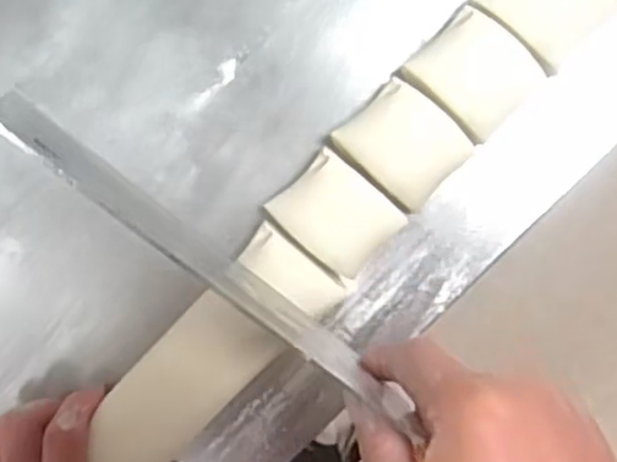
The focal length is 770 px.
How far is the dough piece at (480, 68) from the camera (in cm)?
37.4
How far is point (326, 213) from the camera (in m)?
0.372
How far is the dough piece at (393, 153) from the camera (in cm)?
37.8
